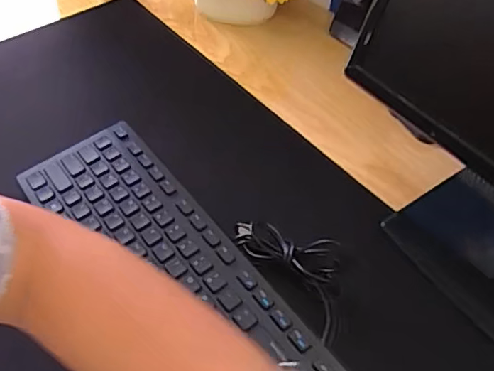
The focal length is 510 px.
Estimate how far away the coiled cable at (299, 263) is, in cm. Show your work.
Edge pixels: (235, 225), (334, 338)
Actual size ≈ 12.6 cm
Size in the image = √((334 - 235)² + (338 - 225)²) = 150 px
Distance = focal length · actual size / size in the image = 510 · 12.6 / 150 = 42.8 cm
